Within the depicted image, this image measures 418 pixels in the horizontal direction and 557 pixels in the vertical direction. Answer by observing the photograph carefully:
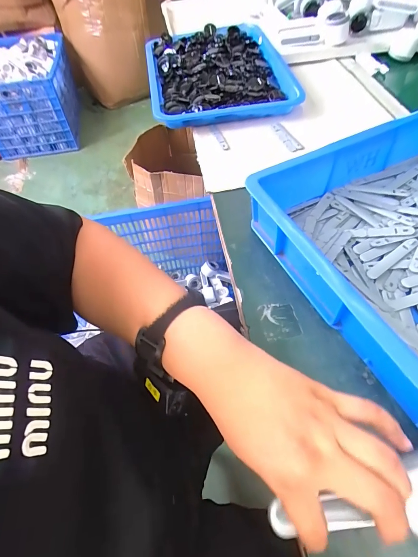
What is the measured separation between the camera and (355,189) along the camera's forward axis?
1.641ft

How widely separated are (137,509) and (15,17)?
250.9 cm

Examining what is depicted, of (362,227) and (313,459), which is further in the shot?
(362,227)

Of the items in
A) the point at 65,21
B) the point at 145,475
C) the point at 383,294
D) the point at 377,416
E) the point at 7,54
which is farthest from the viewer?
the point at 65,21

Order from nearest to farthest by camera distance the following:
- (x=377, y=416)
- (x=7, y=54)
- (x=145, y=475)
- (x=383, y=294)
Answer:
1. (x=377, y=416)
2. (x=145, y=475)
3. (x=383, y=294)
4. (x=7, y=54)

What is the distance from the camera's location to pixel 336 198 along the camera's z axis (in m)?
0.49

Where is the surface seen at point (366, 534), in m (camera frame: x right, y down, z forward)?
(0.138, 0.224, 0.270)

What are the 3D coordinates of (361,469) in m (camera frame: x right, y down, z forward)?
(0.103, 0.129, 0.209)

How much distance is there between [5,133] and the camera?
1699 millimetres

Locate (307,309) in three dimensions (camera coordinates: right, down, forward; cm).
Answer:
(12.8, 4.1, 40.4)

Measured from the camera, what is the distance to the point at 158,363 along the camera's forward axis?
0.29 metres

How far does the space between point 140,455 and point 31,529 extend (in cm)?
11.6

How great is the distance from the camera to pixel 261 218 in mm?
466

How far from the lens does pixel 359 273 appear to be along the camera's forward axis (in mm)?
418

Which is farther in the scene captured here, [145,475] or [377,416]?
[145,475]

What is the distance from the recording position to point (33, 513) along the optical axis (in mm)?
195

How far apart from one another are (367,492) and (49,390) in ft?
0.77

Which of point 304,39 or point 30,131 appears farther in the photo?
point 30,131

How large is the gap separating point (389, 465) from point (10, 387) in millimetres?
261

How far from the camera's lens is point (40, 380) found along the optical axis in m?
0.23

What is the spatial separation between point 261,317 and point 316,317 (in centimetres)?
7.1

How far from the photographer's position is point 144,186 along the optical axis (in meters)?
1.13

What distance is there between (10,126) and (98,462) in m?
1.99
